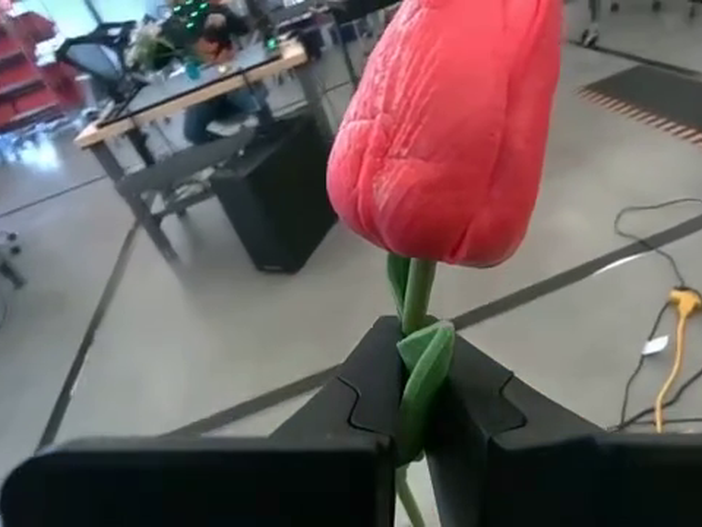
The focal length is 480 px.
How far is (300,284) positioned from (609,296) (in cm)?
131.7

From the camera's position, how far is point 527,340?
159.3 centimetres

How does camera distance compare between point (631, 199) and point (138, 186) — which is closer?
point (631, 199)

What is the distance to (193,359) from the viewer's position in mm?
2102

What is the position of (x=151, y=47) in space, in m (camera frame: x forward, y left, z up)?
(2.478, 1.031, 1.117)

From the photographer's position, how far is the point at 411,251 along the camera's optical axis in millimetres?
79

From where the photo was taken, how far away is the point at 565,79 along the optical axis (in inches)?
123.90

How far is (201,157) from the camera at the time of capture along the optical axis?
2.498 meters

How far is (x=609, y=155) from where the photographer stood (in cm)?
229.2

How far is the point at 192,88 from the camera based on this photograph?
2.341 m

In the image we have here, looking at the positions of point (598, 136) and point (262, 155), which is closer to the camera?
point (262, 155)

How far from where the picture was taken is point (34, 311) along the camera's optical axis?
9.744 ft

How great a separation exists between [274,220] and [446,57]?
2159 mm

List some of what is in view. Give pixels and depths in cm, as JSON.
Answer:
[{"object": "red tulip", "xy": [449, 123], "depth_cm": 7.1}]

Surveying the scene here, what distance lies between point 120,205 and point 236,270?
190.2cm

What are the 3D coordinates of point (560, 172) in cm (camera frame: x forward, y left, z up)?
(232.0, -104.8, 45.6)

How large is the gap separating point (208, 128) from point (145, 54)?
1.585ft

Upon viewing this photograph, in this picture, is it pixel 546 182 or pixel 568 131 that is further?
pixel 568 131
